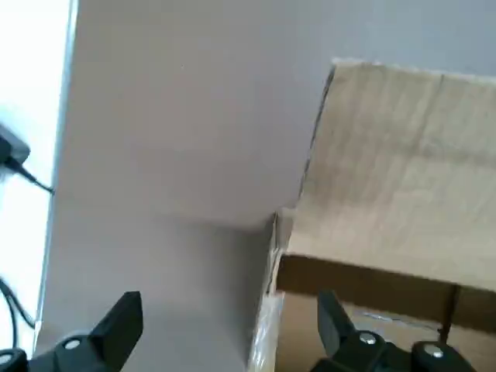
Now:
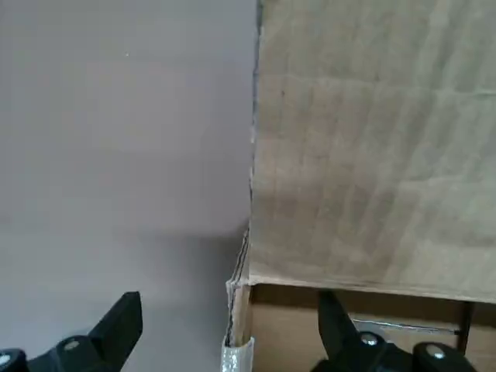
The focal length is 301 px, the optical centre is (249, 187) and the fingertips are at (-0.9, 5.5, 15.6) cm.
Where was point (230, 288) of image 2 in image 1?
[273, 255]
